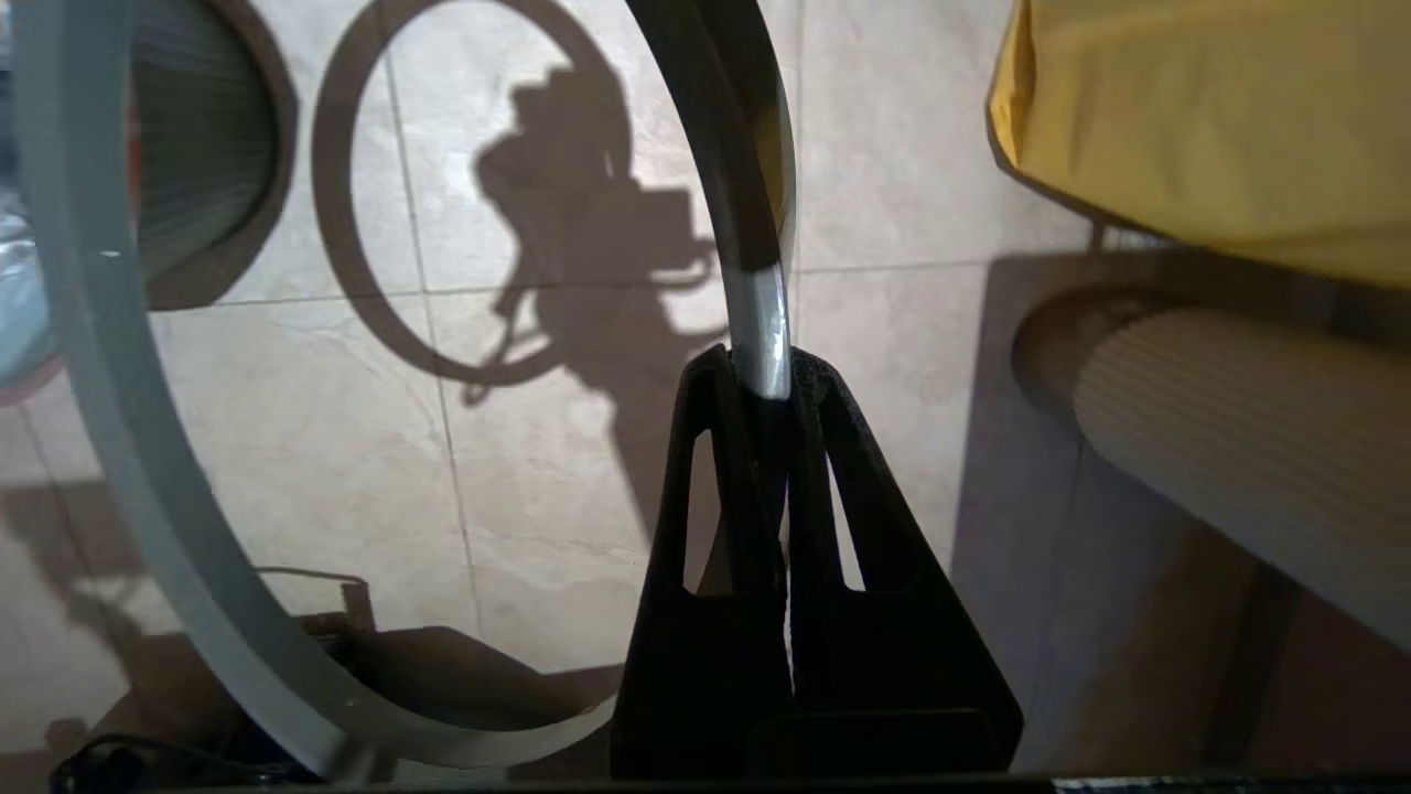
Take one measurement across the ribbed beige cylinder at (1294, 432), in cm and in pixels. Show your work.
Real span ≈ 14.3 cm
Edge pixels: (1229, 536), (1350, 344)
Span in the image = √((1350 - 1229)² + (536 - 344)²) = 227 px
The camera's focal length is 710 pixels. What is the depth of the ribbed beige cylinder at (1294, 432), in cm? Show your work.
Depth = focal length × real span / span in the image = 710 × 14.3 / 227 = 44.7 cm
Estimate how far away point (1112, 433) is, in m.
0.556
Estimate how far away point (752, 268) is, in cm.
12.1
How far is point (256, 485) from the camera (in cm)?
59.7
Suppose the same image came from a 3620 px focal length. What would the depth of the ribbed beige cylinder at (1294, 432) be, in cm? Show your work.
Depth = focal length × real span / span in the image = 3620 × 14.3 / 227 = 228.0 cm
